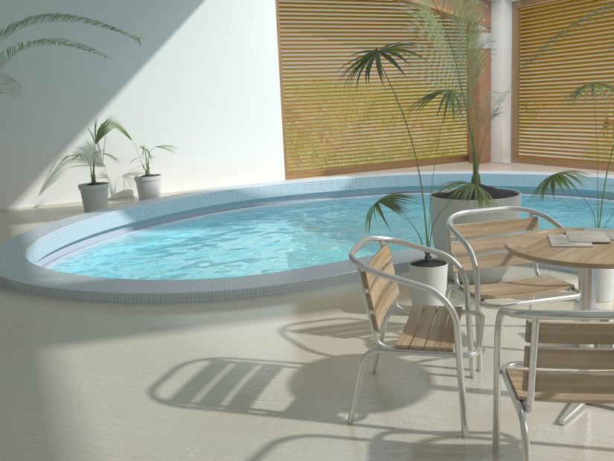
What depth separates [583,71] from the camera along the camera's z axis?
37.0 ft

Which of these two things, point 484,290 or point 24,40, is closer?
point 484,290

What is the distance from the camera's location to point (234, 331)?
4085 millimetres

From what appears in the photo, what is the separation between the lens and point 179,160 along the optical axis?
10.7 metres

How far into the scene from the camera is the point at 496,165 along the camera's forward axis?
12.4m

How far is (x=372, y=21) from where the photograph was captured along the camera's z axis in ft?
40.3

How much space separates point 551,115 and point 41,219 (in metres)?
8.84

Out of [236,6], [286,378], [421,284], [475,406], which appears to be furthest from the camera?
[236,6]

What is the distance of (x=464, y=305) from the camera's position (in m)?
4.33

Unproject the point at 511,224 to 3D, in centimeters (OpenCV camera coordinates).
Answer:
(114, -3, 366)

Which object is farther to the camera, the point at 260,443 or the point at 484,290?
the point at 484,290

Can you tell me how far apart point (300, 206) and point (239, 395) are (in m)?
7.29

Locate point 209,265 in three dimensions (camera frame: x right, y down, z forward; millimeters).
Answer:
(-1009, 362, 6866)

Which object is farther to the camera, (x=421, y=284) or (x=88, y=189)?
(x=88, y=189)

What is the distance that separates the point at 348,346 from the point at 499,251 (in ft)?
5.03

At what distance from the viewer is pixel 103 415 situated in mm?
3055

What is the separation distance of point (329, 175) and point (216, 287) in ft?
24.6

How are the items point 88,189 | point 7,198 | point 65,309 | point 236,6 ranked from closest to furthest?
point 65,309, point 88,189, point 7,198, point 236,6

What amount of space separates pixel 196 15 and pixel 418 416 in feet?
29.2

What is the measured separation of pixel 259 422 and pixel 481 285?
141cm

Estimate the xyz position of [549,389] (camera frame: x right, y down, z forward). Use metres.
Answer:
(0.78, 0.51, 2.10)

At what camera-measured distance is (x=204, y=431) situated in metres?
2.85

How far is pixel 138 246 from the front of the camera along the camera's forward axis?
7965 mm
